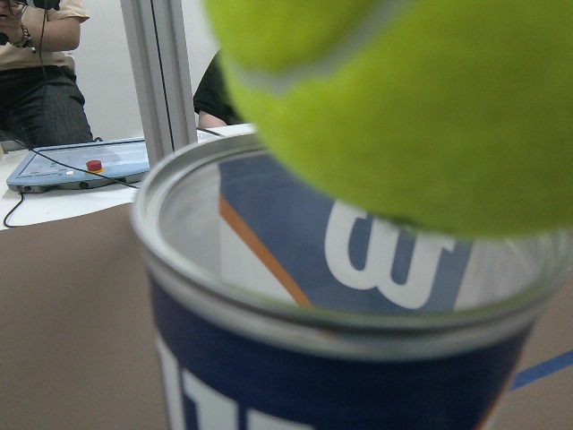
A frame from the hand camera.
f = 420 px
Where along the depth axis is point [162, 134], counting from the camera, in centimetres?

~50.1 centimetres

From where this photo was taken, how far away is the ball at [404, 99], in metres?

~0.091 metres

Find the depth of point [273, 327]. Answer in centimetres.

~10.5 centimetres

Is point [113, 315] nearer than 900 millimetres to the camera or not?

Yes

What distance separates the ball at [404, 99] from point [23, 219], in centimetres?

~83.5 centimetres

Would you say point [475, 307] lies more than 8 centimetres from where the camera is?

Yes

